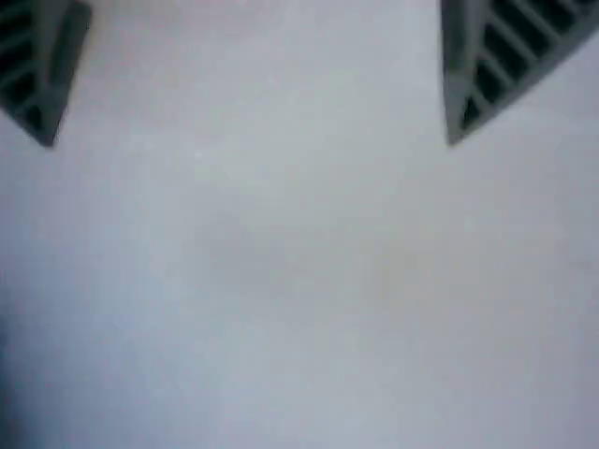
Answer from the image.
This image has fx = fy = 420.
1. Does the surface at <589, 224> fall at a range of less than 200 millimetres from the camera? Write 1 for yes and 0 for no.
1
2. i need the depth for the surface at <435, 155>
145 millimetres
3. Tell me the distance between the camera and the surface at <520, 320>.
158 millimetres
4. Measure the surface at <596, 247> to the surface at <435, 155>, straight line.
67 millimetres
